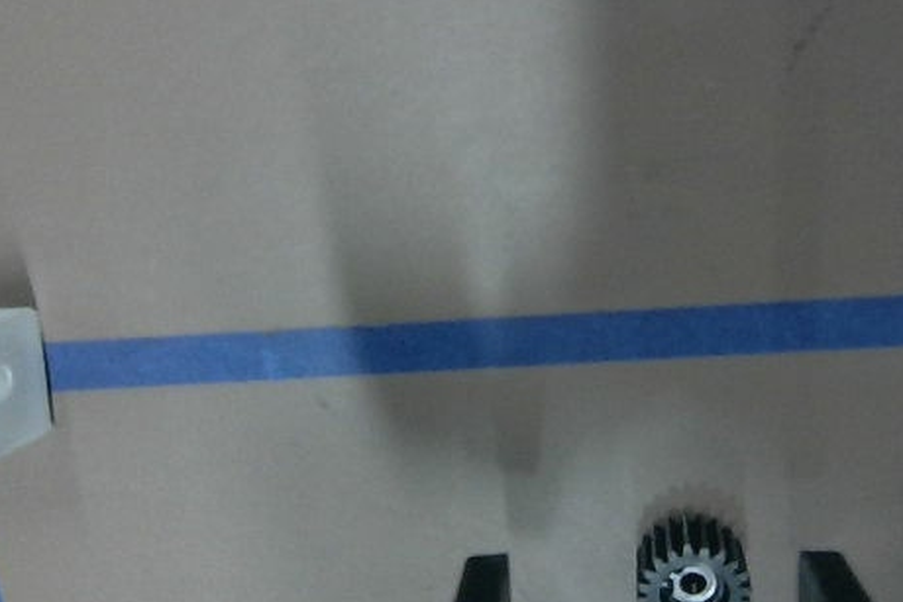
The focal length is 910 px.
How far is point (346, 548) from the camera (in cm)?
18.3
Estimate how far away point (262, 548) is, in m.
0.18
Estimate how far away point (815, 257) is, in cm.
16.3
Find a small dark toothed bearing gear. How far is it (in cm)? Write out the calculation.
Position in the image: (691, 567)
Endpoints: (638, 574), (746, 574)
Apparent size = 746 - 638 = 108 px
Physical size: about 2.1 cm
Distance = focal length * physical size / apparent size = 910 * 2.1 / 108 = 17.7 cm
